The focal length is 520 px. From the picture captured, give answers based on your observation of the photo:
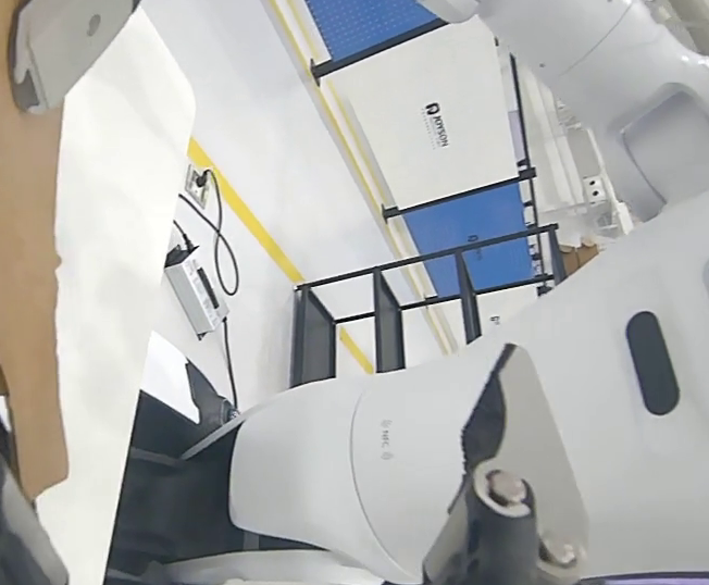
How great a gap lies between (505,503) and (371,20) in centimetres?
339.8

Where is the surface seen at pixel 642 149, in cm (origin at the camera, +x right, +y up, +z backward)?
(23.0, 11.5, -47.4)

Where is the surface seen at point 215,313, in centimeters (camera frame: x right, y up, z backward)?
(-43.1, -6.5, -159.7)

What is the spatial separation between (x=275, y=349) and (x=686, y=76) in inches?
69.92

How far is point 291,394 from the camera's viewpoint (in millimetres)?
635

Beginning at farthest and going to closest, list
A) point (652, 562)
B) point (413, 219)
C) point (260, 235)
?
1. point (413, 219)
2. point (260, 235)
3. point (652, 562)

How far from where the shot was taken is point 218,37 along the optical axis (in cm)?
219.9

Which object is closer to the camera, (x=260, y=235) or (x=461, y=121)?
(x=260, y=235)

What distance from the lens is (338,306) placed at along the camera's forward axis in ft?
8.881

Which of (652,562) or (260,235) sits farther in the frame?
(260,235)

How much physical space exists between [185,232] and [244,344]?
468 mm

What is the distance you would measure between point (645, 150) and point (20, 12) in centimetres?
47.9

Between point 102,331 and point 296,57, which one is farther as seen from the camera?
point 296,57

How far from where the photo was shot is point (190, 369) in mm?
968

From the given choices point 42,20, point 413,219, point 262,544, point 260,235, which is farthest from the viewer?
point 413,219

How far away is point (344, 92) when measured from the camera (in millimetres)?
3514

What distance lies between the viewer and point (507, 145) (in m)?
3.810

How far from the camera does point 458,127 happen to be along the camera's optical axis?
3.706 metres

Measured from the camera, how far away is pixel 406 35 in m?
3.176

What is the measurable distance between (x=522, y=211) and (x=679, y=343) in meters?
3.839

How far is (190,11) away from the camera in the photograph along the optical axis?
79.56 inches

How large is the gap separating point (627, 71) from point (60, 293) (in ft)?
1.555

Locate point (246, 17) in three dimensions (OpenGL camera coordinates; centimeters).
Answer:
(-51.5, 132.4, -252.4)
